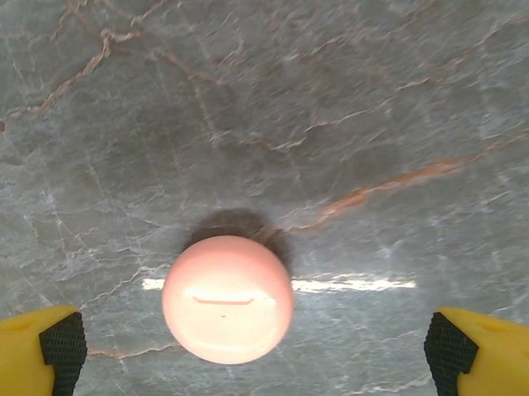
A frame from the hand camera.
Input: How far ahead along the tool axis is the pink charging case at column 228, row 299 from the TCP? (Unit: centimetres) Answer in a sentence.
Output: The approach depth from the fingertips to the pink charging case at column 228, row 299 is about 3.2 cm.
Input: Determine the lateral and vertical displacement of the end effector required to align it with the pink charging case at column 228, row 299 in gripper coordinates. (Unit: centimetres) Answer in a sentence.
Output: The alignment correction needed for the pink charging case at column 228, row 299 in the tool frame is 0.9 cm to the left and 2.2 cm down.
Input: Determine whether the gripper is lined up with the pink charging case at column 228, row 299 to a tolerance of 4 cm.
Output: Yes
